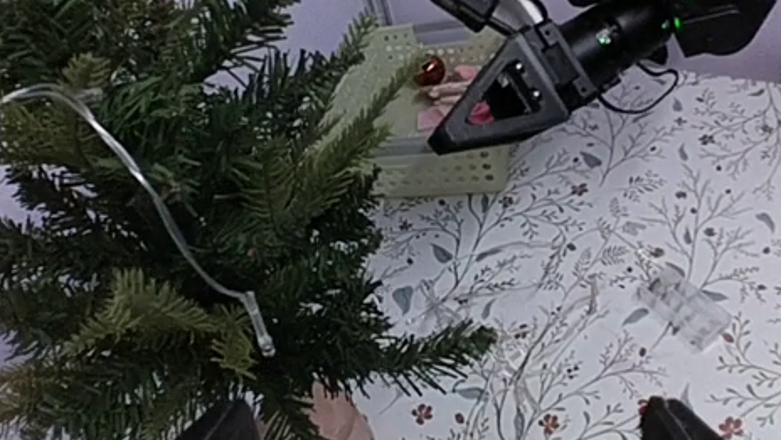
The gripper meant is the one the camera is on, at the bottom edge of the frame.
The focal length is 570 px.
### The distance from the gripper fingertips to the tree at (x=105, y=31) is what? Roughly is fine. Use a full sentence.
Measured at the fingertips, my distance to the tree at (x=105, y=31) is 18 centimetres.

